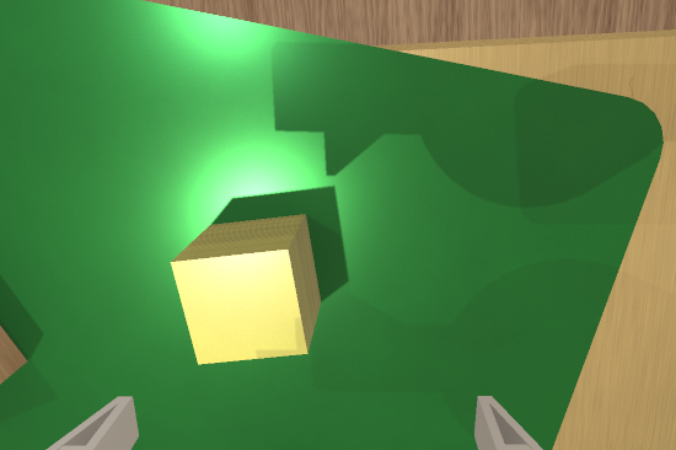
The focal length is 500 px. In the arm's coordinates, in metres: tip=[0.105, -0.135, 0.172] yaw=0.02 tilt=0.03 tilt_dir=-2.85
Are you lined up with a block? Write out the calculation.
Block: at (250, 289)
Where the gripper would land: (344, 242)
Error right in the picture ≈ -0.024 m
Error up in the picture ≈ -0.003 m
Picture right, in the arm's axes = (cos(yaw), sin(yaw)) = (cos(0.02), sin(0.02)) = (1.000, 0.020)
Picture up, in the arm's axes = (-sin(yaw), cos(yaw)) = (-0.020, 1.000)
Move = error right × picture right + error up × picture up = -0.024 × (1.000, 0.020) + (-0.003) × (-0.020, 1.000) = (-0.024, -0.003) m
New position = tip + move = (0.105, -0.135) + (-0.024, -0.003) = (0.081, -0.138) m
Length of the move = √((-0.024)² + (-0.003)²) = 0.024 m
Lined up (within 0.02 m)? 0.024 ≥ 0.02, so no
